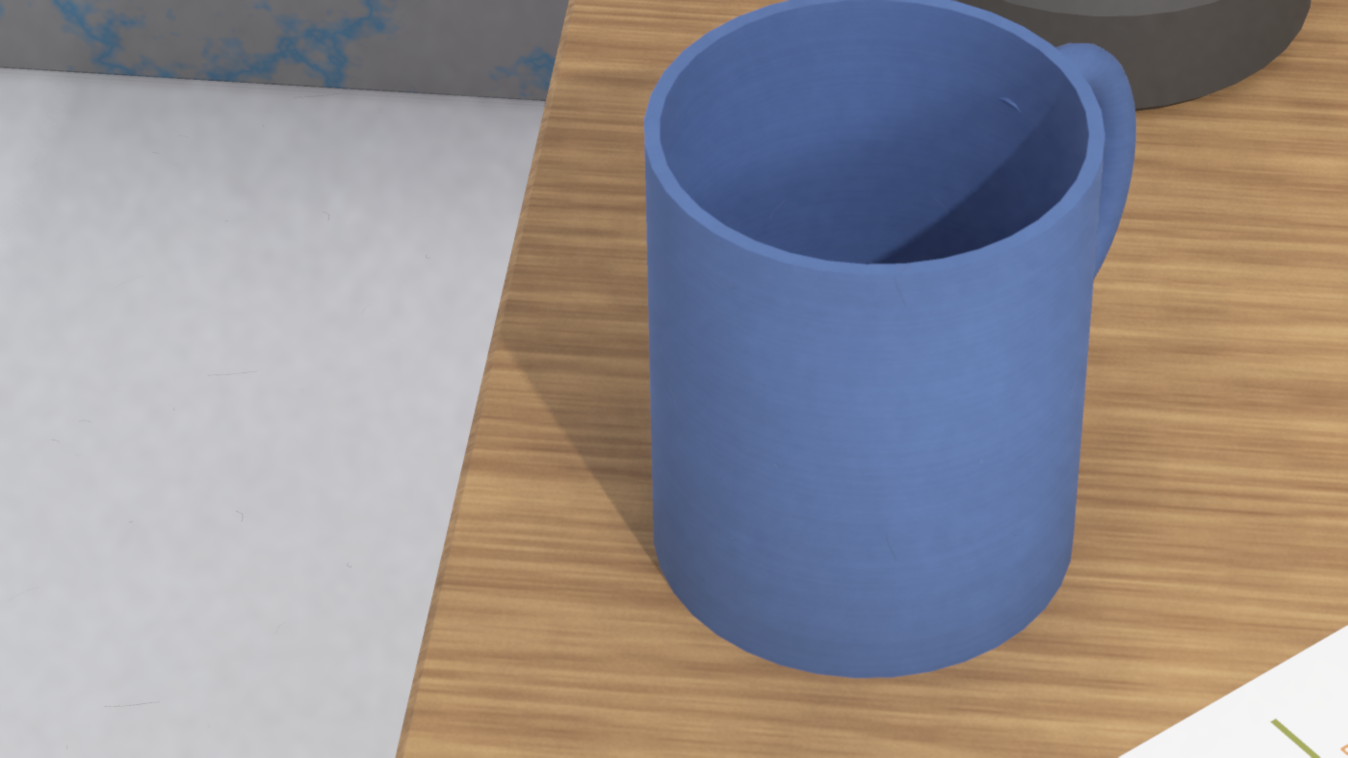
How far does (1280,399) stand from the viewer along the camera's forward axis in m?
0.831

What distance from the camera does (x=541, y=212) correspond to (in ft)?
2.894

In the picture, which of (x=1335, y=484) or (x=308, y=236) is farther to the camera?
(x=308, y=236)

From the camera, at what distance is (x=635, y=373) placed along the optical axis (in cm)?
84.0

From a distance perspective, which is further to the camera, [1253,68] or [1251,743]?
[1253,68]

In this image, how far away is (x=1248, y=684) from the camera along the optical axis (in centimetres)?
76.8

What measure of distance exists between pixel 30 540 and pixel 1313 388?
1.097 m

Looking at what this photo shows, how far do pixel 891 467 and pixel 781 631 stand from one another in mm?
52

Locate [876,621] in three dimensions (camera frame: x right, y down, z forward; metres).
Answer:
(0.040, 0.048, 0.760)

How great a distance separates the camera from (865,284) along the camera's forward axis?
0.702 meters

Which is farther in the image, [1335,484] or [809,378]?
[1335,484]

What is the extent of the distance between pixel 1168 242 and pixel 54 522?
3.473 ft

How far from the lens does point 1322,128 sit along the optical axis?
90.1 centimetres

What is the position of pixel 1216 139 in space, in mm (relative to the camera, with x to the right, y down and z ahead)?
(126, -56, 899)

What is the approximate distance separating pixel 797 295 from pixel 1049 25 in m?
0.202

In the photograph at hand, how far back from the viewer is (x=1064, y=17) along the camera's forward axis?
0.885 meters

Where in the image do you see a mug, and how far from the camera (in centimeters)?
(884,389), 71.9 centimeters

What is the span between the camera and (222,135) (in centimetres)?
206.6
